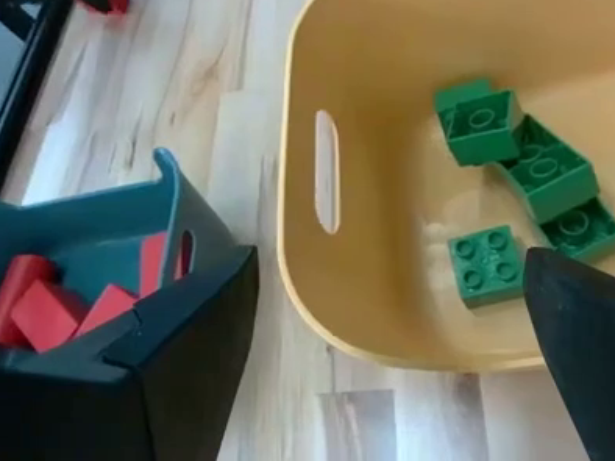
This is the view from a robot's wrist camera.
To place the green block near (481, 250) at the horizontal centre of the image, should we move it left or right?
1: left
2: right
1
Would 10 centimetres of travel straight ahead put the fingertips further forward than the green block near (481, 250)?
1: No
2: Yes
1
